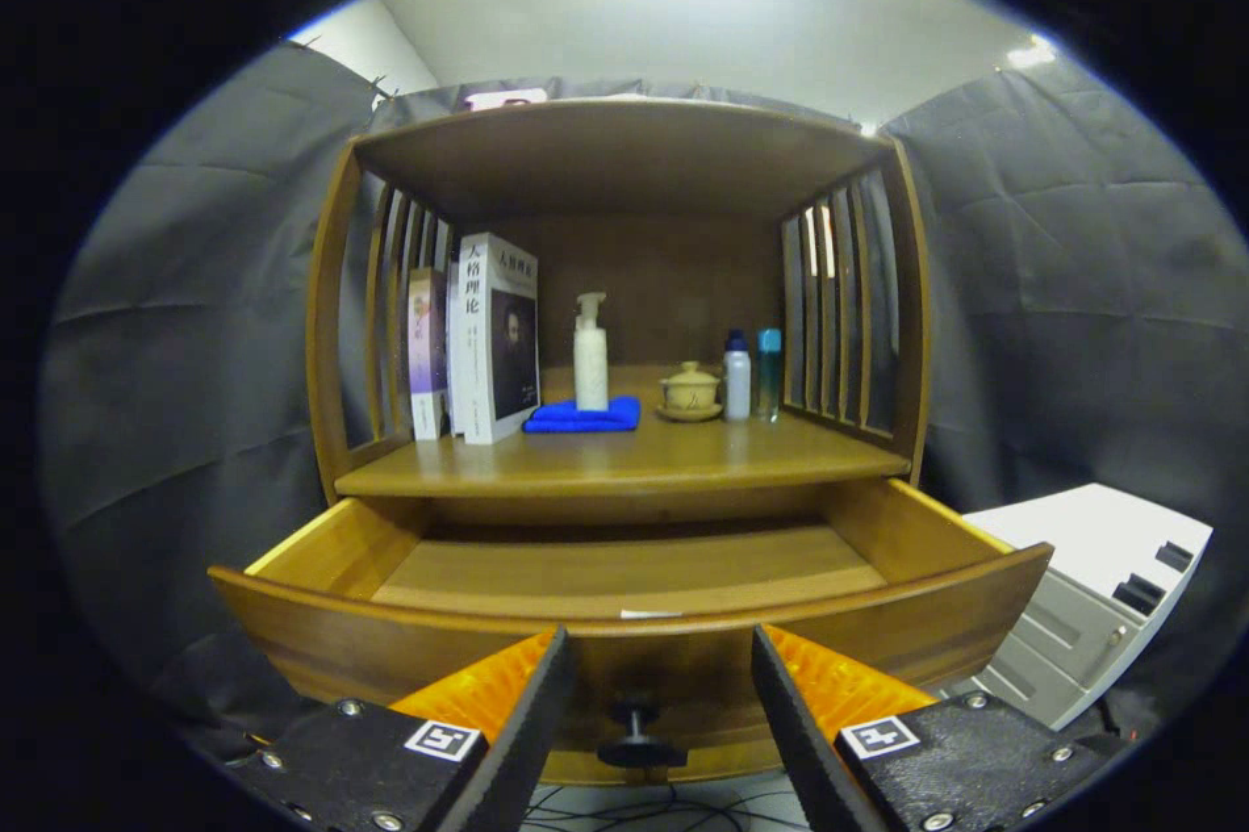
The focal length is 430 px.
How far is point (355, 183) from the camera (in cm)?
24.4
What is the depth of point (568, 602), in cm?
34.3
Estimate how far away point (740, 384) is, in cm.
54.9
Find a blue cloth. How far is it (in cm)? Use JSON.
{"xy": [556, 418], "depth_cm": 50.8}
